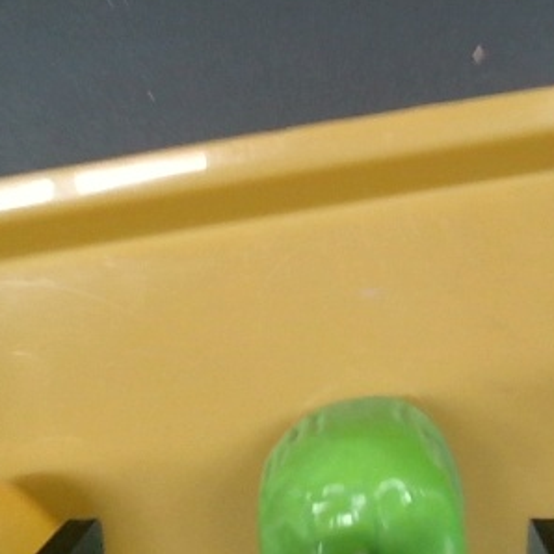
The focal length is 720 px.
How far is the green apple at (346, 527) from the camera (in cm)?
19.4
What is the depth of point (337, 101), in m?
0.262
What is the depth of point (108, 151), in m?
0.263
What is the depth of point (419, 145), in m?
0.230
